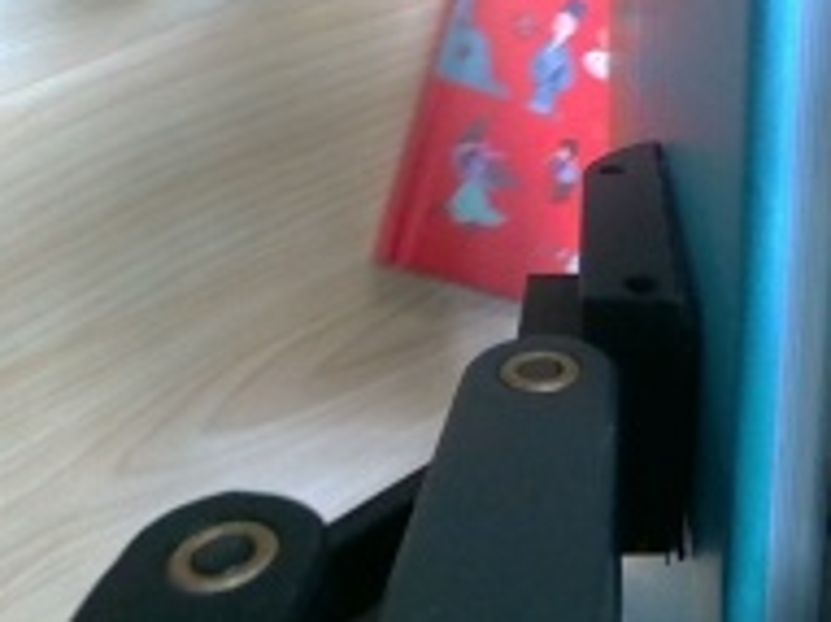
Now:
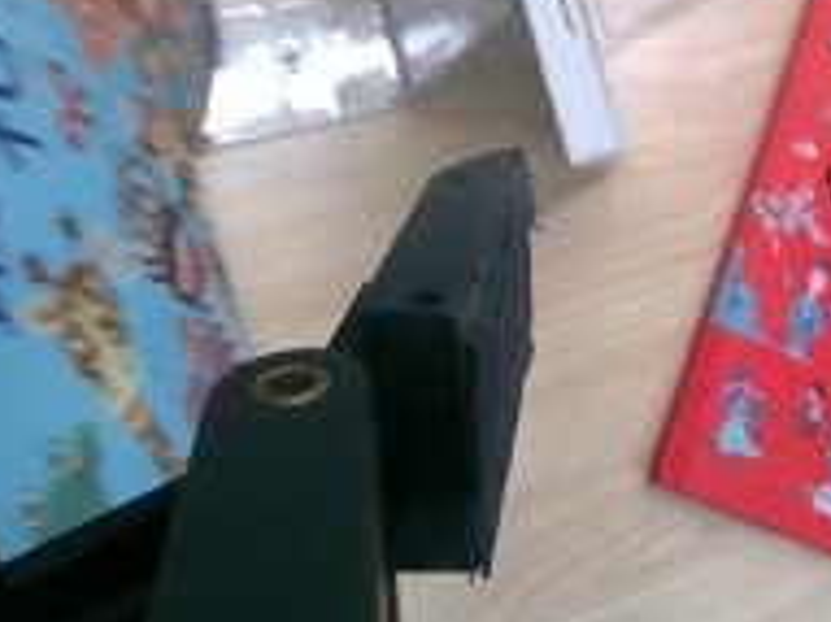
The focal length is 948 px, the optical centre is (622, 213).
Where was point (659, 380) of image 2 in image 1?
[378, 146]
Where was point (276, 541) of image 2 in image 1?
on the gripper
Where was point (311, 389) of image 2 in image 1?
on the gripper
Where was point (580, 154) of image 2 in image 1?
out of view
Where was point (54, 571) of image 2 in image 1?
on the gripper
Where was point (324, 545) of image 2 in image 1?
on the gripper
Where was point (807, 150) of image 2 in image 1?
out of view
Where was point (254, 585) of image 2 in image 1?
on the gripper
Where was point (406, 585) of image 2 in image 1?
[71, 394]
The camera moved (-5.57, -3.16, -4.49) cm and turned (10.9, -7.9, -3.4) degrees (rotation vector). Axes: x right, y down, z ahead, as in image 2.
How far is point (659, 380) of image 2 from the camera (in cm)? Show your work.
Same point in image 1: (378, 146)
Lens distortion: small
With the camera's turn undone = (378, 146) rotated by (-10.9, 7.9, 3.4) degrees = (512, 316)
Parallax in x = 512 - 659 = -147 px
Pixels from centre = 512 - 622 = -110 px
Depth = (focal length * move right - pixels from centre * move ahead) / parallax = (948 * (-5.57) - (-110) * (-4.49)) / (-147) = (-5280.36 - 493.9) / (-147) = -5774.26 / (-147) = 39.3 cm
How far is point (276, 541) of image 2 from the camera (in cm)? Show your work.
Same point in image 1: it moves with the camera, so can't triangulate
Estimated depth ≈ 5.6 cm
